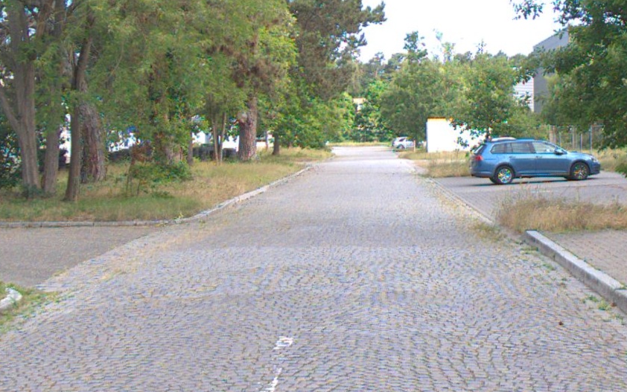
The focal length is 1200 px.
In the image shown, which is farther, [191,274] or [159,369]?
[191,274]

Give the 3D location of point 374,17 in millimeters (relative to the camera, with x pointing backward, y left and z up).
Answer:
(-64067, -3251, 9128)

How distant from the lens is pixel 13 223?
935 inches

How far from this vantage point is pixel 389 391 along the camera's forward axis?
7.43m

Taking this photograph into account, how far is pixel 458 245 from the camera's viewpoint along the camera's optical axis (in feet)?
57.4

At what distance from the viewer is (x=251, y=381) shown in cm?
786

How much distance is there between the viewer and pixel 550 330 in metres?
9.97

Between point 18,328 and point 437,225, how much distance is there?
11816mm

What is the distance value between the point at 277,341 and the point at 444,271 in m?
5.13

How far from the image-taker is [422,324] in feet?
33.4

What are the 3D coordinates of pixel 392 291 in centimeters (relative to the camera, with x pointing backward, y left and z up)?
(-1232, -81, -93)

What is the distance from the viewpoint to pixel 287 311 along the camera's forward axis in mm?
11049

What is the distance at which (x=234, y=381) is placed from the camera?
7878 mm

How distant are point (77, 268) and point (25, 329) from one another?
17.0 feet

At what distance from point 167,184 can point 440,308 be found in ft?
70.5

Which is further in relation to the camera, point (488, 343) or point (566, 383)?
point (488, 343)

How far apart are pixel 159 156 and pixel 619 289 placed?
19.1 meters

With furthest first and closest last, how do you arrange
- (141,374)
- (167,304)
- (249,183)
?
1. (249,183)
2. (167,304)
3. (141,374)

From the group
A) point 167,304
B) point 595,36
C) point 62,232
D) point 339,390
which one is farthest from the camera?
point 62,232

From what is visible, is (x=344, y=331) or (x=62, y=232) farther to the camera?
(x=62, y=232)

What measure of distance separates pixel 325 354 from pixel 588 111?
12.9m

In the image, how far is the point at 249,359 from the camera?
28.6ft

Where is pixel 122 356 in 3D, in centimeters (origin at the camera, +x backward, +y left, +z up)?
(-903, 140, -113)
